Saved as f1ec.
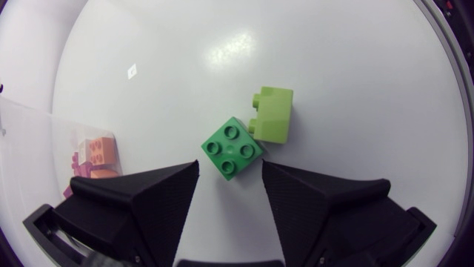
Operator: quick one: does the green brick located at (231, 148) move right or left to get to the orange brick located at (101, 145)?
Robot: left
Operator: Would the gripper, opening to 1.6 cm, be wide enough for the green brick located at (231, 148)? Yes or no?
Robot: no
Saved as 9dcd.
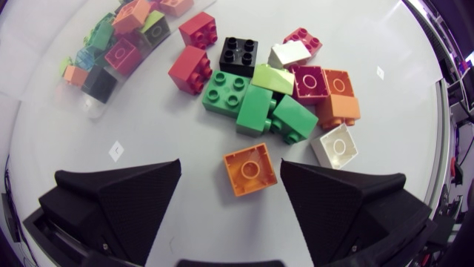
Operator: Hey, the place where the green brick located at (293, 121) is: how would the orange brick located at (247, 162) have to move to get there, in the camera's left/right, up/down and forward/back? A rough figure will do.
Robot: right 3 cm, then up 3 cm, then back 0 cm
